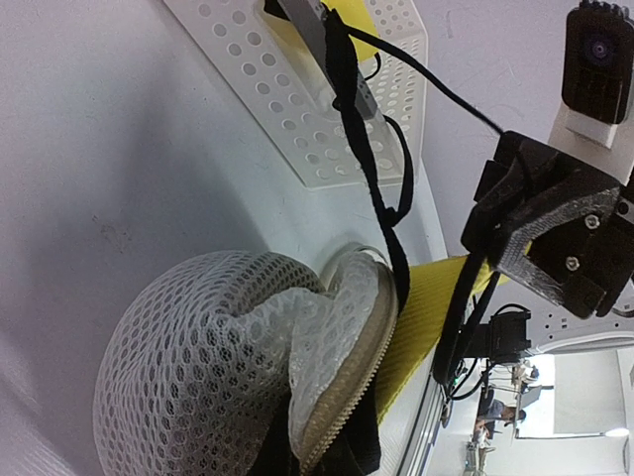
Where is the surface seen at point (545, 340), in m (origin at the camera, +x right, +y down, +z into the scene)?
(0.365, 0.166, 0.417)

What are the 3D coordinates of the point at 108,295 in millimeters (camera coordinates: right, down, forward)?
(-85, 26, 125)

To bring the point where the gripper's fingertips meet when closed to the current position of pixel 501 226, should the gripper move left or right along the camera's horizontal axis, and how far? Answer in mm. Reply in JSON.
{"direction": "right", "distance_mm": 65}

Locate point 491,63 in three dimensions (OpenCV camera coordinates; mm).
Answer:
(286, -264, 431)

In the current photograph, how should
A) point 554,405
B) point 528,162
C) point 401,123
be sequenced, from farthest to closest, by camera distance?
point 554,405 → point 401,123 → point 528,162

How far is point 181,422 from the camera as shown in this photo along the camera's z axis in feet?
0.308

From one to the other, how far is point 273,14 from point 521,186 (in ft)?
0.446

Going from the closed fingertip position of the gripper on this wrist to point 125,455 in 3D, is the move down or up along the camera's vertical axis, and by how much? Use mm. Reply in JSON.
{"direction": "down", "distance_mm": 32}

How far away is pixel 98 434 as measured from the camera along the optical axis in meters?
0.105

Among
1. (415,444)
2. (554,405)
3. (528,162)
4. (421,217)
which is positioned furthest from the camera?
(554,405)

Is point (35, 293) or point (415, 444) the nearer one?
point (35, 293)

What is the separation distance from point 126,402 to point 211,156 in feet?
0.434

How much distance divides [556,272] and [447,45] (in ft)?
1.497

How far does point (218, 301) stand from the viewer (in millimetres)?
120

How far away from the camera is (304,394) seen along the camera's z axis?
7.0 cm

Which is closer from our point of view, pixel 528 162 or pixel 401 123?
pixel 528 162

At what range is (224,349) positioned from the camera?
0.103 m

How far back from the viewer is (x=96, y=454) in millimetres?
104

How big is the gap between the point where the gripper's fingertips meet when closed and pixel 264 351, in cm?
2.3

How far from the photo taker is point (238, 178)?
197mm

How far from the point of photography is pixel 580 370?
135.54 inches

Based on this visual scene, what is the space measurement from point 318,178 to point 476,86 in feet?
1.301

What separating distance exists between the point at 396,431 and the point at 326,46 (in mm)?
413

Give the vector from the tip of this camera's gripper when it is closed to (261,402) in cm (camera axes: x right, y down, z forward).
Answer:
(-1.5, 0.3, 0.8)

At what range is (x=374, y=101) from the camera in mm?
164

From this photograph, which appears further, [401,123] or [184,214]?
[401,123]

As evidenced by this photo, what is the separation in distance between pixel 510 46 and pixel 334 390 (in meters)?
0.556
